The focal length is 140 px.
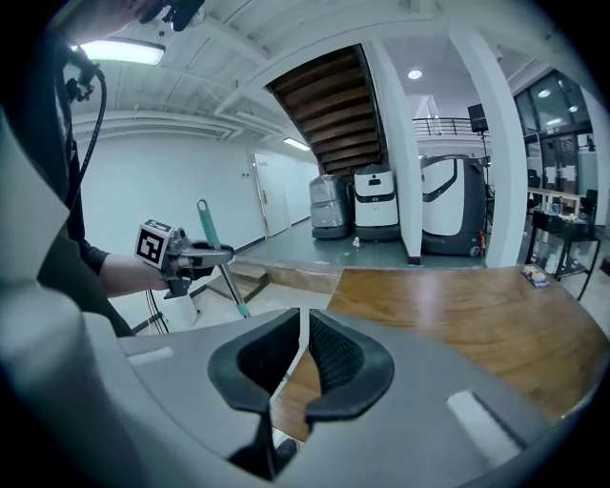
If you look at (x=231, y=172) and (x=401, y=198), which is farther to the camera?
(x=231, y=172)

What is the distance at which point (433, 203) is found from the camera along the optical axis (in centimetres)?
117.1

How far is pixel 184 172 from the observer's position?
1686 mm

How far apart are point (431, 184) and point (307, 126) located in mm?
2002

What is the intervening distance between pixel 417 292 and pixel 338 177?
7.259ft

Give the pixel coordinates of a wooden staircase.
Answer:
(329,96)

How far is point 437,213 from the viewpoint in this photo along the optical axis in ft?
3.769

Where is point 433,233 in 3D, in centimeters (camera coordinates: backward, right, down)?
(-123.4, 135.8, -3.6)

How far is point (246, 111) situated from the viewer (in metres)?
1.832

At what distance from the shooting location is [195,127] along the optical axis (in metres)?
1.478

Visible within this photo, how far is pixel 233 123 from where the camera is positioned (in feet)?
6.328

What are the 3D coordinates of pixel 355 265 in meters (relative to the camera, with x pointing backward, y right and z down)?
(-1.493, 0.536, 0.303)

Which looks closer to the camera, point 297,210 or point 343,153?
point 343,153

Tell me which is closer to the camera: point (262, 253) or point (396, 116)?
point (396, 116)

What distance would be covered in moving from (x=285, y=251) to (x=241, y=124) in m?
2.419

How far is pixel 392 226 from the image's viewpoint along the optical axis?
181.6 centimetres

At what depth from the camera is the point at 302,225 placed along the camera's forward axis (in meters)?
3.988

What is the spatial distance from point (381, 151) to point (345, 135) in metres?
0.754
